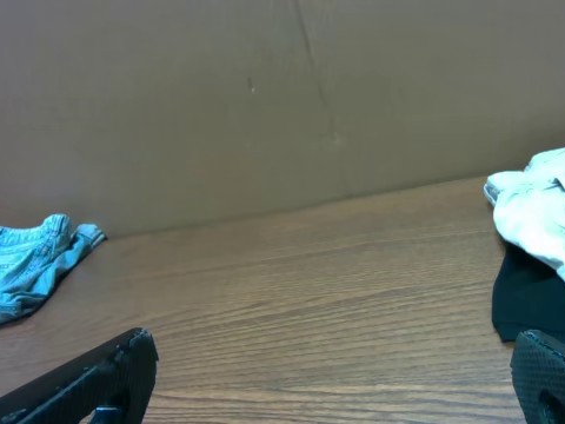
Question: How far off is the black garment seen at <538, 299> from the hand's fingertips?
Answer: 28.6 cm.

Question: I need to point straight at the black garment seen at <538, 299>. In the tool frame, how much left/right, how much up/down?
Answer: 17.1 cm right, 13.0 cm down.

